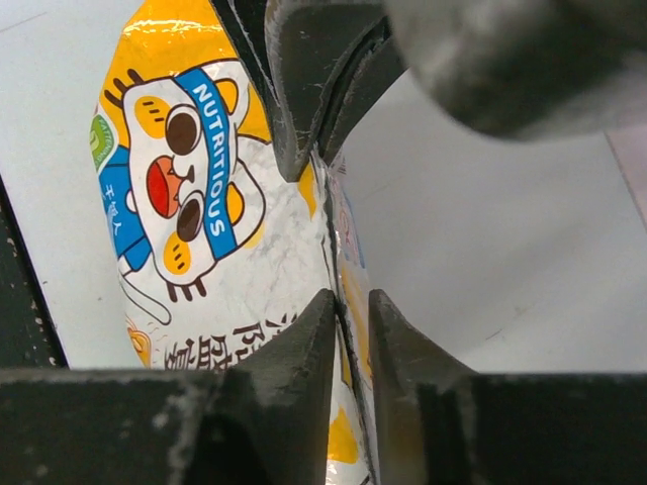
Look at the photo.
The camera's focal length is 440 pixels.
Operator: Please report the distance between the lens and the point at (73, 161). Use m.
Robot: 0.383 m
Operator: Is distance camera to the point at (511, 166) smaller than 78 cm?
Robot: yep
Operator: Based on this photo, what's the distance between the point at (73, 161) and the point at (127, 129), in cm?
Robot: 18.6 cm
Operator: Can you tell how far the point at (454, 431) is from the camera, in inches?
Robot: 1.4 in
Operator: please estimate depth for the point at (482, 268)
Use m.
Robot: 0.489 m
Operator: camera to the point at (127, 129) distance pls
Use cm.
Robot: 23.4 cm
